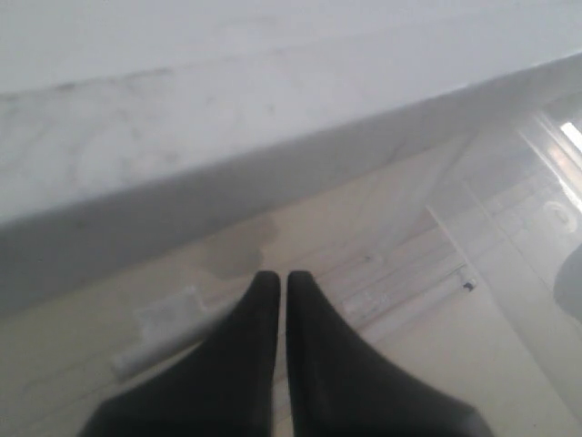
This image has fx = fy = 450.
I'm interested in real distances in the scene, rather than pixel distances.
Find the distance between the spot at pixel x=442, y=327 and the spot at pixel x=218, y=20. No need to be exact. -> Approximately 0.31 metres
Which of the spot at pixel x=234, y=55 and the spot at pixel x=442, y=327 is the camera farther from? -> The spot at pixel x=442, y=327
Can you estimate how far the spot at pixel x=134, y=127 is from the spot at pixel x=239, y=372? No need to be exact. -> Approximately 0.04 metres
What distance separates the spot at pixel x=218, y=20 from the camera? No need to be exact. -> Approximately 0.08 metres
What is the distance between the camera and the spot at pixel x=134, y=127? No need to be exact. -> Approximately 0.05 metres
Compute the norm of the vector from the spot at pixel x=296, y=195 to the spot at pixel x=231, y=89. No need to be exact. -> Approximately 0.02 metres
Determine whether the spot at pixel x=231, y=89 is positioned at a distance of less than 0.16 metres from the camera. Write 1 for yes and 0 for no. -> 1
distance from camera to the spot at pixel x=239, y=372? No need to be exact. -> Approximately 0.07 metres
